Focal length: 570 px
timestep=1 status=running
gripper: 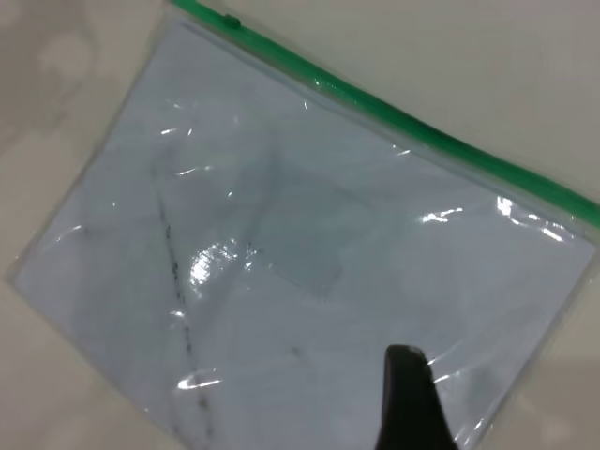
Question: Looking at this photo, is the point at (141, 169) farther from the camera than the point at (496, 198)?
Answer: Yes.

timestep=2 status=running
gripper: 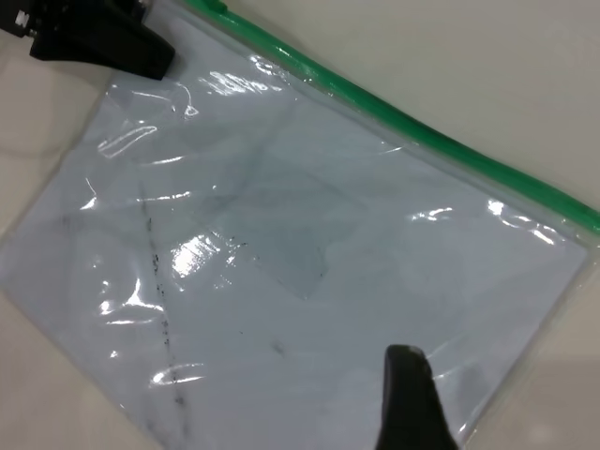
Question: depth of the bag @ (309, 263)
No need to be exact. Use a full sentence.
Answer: Relative to the camera, the bag @ (309, 263) sits at a depth of 33 centimetres.

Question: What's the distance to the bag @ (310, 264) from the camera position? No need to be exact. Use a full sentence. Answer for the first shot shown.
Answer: The range from the camera to the bag @ (310, 264) is 34 centimetres.

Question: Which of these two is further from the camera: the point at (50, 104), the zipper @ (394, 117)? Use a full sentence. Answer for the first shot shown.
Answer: Of the pair the point at (50, 104) and the zipper @ (394, 117), the one farther out is the point at (50, 104).

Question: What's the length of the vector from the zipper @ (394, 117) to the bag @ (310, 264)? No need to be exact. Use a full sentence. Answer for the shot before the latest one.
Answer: Taking depth into account, the zipper @ (394, 117) and the bag @ (310, 264) are 10 centimetres apart.

